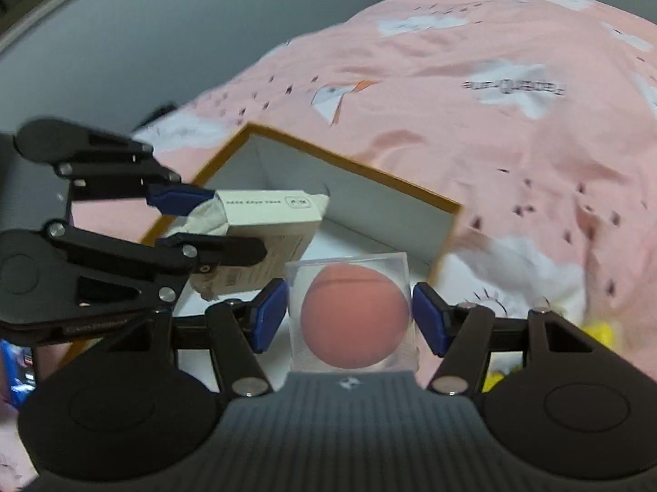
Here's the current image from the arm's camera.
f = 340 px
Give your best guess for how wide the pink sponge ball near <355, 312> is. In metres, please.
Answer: 0.041
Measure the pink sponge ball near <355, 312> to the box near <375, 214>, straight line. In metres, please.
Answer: 0.197
